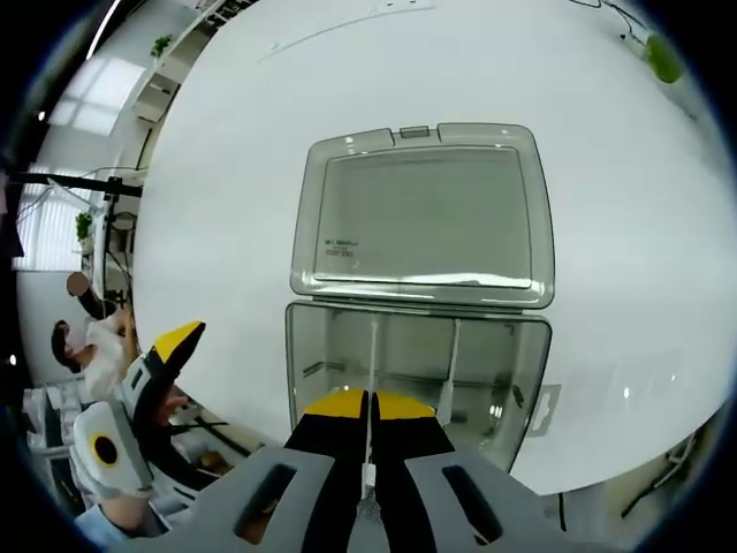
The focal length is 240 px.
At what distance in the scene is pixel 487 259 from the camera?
13.0 centimetres

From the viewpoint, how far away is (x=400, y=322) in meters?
0.179

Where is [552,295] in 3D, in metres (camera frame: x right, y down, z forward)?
(0.101, 0.007, 0.107)

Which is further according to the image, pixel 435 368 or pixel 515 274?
pixel 435 368

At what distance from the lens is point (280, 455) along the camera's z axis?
5.4 centimetres

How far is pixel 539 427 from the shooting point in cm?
13.6

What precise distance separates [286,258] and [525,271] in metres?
0.194

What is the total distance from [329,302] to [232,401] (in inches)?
9.21

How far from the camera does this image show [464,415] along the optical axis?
0.160 meters

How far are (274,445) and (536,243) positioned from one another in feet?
1.074

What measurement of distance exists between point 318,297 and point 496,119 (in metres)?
0.201

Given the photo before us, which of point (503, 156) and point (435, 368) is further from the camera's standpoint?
point (435, 368)

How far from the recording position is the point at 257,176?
9.18 inches

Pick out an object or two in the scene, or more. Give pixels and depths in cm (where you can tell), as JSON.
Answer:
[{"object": "long clear divider", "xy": [373, 357]}, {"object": "small label", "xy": [344, 244], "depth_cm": 16.3}, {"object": "tray", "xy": [303, 346], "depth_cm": 17.0}]

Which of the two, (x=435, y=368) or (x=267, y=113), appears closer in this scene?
(x=435, y=368)

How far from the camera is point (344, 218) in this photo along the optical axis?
0.541 feet

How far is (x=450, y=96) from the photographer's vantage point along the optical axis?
0.159m

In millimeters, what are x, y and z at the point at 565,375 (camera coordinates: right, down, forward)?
(151, 71, 131)
